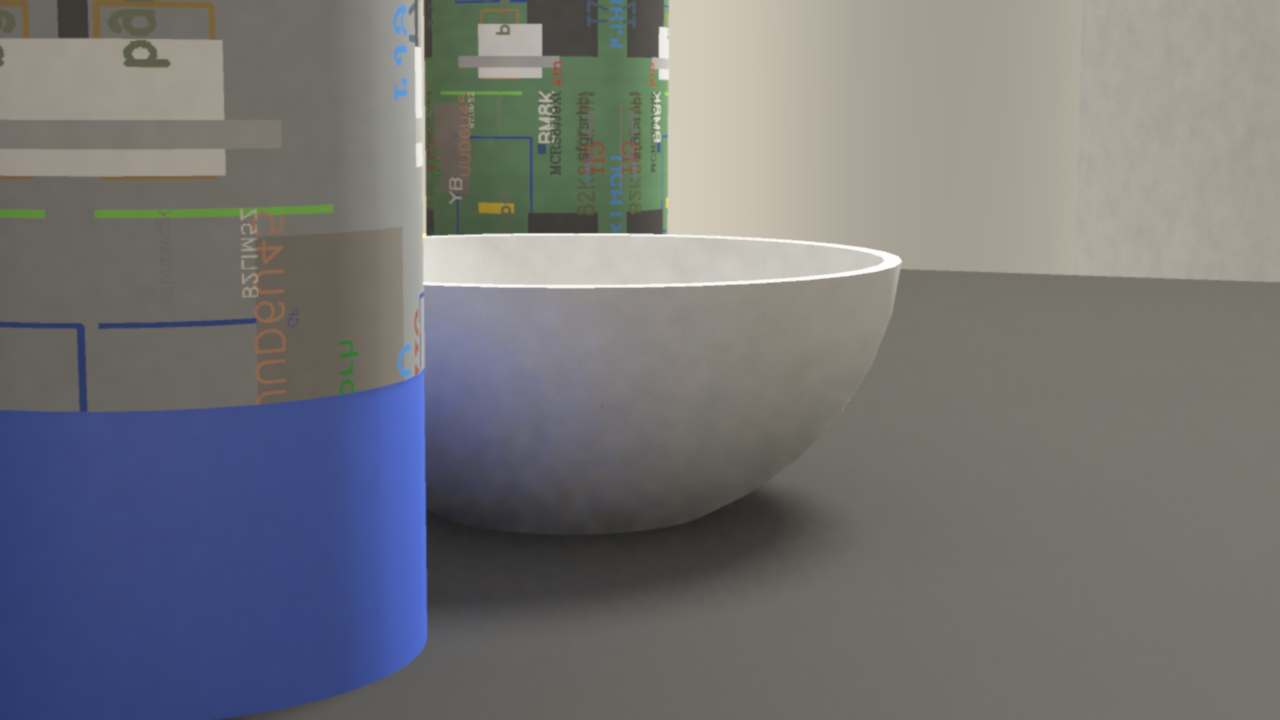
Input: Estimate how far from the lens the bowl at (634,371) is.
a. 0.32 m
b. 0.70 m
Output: a.
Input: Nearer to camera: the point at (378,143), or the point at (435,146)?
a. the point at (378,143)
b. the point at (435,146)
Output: a.
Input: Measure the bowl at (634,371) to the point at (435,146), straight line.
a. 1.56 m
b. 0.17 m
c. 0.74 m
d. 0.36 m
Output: b.
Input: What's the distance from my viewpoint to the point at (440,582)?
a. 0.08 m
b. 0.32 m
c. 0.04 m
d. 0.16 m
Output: b.
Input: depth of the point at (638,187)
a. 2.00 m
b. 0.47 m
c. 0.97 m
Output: b.
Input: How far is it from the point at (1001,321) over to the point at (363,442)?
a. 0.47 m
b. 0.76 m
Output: a.
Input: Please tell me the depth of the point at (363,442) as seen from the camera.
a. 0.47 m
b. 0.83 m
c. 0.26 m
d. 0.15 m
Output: c.
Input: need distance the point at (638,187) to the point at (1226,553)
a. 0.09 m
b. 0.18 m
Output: b.
